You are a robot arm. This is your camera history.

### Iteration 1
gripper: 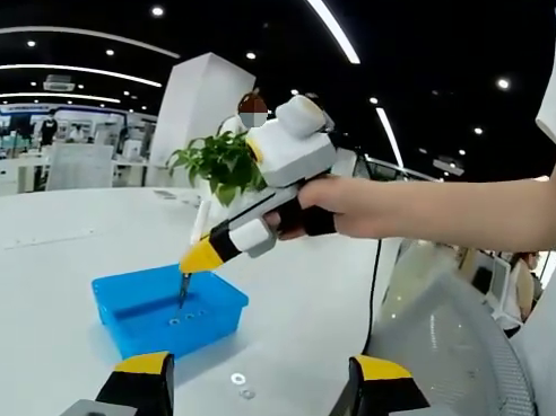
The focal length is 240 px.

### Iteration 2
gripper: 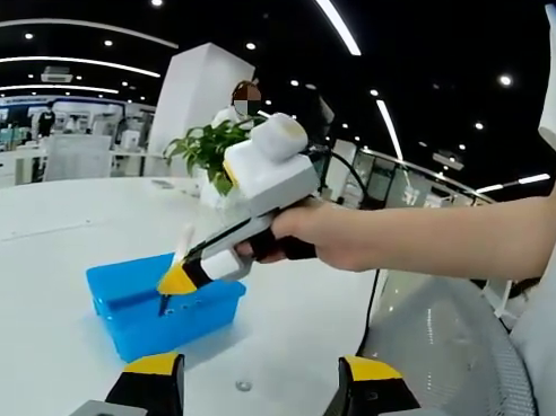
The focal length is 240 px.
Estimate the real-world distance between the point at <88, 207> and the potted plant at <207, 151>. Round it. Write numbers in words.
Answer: Sixteen inches
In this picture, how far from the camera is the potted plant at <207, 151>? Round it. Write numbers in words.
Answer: Twenty-nine inches
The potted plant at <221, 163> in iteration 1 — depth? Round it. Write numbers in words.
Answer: Twenty-nine inches
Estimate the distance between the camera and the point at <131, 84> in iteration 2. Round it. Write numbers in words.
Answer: One hundred fifty-six inches
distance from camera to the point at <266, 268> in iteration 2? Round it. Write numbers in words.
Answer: Nineteen inches
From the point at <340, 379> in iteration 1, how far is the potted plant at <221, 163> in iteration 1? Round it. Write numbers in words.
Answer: Twenty-six inches
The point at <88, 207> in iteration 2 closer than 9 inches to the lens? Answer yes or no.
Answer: No
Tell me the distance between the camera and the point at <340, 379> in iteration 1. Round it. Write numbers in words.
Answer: Nine inches
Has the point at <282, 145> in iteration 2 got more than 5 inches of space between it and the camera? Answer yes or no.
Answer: Yes
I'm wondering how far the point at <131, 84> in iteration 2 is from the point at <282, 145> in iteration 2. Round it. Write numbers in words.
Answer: Two hundred twenty-one inches
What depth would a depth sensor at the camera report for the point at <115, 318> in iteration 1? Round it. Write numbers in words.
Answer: Nine inches
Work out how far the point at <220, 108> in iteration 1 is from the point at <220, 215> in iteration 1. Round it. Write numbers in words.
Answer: One hundred thirteen inches
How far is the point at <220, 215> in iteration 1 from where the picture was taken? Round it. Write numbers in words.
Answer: Thirty-two inches
